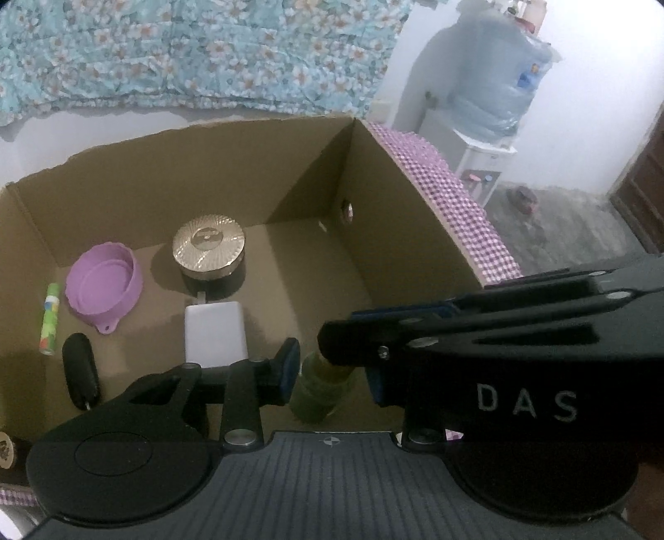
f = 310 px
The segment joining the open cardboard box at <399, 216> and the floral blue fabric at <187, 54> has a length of 744 millimetres.
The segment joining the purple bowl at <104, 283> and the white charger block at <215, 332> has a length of 117 millimetres.
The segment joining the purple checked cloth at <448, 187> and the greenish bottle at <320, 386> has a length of 324 millimetres.
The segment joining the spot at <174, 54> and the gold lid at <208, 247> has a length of 698 millimetres.
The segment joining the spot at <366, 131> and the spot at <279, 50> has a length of 655 millimetres.
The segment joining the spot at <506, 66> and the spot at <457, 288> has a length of 840 millimetres.
